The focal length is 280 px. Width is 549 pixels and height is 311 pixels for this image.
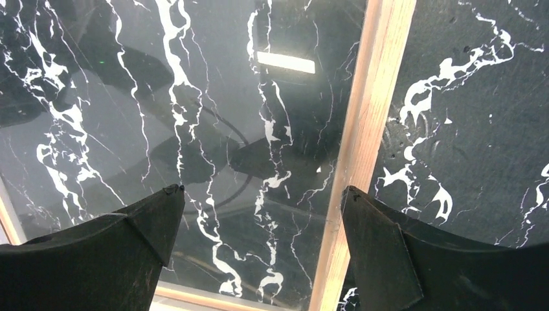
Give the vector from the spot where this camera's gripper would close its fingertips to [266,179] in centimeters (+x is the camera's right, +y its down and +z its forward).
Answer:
(0.2, -0.2, 5.7)

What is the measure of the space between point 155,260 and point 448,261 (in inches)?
4.04

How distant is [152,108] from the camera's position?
0.650 ft

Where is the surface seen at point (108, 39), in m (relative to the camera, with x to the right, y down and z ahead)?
(-0.109, -0.078, 0.182)

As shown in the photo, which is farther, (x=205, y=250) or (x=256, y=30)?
(x=205, y=250)

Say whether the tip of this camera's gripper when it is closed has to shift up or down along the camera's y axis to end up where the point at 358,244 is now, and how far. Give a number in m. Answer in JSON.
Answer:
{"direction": "down", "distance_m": 0.019}

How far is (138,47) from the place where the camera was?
181 millimetres

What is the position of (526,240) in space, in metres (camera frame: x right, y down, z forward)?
(0.171, 0.056, 0.189)

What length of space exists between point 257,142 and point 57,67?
15.3 cm

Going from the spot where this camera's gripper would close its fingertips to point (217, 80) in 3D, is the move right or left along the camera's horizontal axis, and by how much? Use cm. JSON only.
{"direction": "left", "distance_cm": 2.9}

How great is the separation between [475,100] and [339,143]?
0.263 ft

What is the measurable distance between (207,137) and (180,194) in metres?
0.06

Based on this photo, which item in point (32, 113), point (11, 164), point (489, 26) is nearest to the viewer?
point (489, 26)

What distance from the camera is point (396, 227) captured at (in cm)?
8.7

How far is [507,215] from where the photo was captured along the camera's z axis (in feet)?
0.60

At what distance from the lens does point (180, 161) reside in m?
0.21

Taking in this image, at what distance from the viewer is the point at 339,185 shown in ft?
0.65

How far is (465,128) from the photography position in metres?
0.17

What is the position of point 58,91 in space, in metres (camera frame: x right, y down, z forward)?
(-0.161, -0.050, 0.206)

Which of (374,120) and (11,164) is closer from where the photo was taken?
(374,120)

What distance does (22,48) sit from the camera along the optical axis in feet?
0.65

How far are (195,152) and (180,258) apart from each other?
11.4 cm

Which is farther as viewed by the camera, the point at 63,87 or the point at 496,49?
the point at 63,87

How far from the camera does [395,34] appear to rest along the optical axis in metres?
0.15

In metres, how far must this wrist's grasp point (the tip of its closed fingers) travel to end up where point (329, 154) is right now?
0.06

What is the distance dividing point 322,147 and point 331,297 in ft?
0.42

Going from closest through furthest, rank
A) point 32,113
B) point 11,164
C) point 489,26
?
point 489,26
point 32,113
point 11,164
